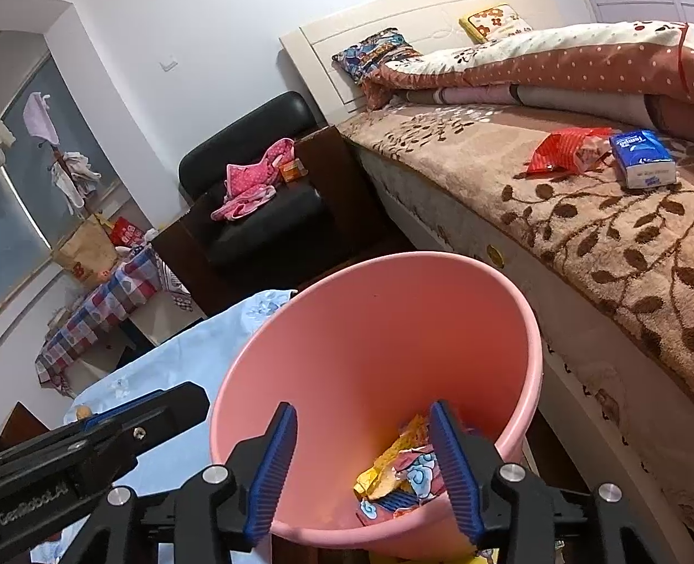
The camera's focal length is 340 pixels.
Prompt: How much farther from the camera is the blue cloth at column 179, row 357 than the red wrapper at column 563, row 149? Round it. Answer in a sentence.
Response: Measured from the camera, the blue cloth at column 179, row 357 sits behind the red wrapper at column 563, row 149 by 5 inches.

Prompt: closest to cam between the bucket at column 369, row 325 and the bed at column 646, row 257? Answer in a sentence.
Response: The bucket at column 369, row 325 and the bed at column 646, row 257 differ in depth, and the closer of them is the bed.

Prompt: the depth at the spot at pixel column 192, row 242? Round it. Answer in a sentence.
Response: By my estimate, the spot at pixel column 192, row 242 is 52 inches from the camera.

Prompt: Estimate depth: the spot at pixel column 172, row 225. Round it. Answer in a sentence.
Response: Measured from the camera, the spot at pixel column 172, row 225 is 50 inches away.

Prompt: The spot at pixel column 559, row 121 and the bed at column 646, row 257: distance? Round it. Answer in a sentence.
Response: The distance separating the spot at pixel column 559, row 121 and the bed at column 646, row 257 is roughly 13 inches.

Prompt: For the spot at pixel column 419, row 516 and the spot at pixel column 270, row 138, which is farther from the camera? Answer in a sentence.
Response: Between the spot at pixel column 419, row 516 and the spot at pixel column 270, row 138, the more distant from the lens is the spot at pixel column 270, row 138.

Prompt: Does the spot at pixel column 299, row 82 appear closer to the camera than the spot at pixel column 559, row 121 in this picture?
Response: Nope.

Prompt: depth from camera for the spot at pixel column 498, row 319
Round it. Answer in a sentence.
Response: From the lens, the spot at pixel column 498, row 319 is about 8 inches away.

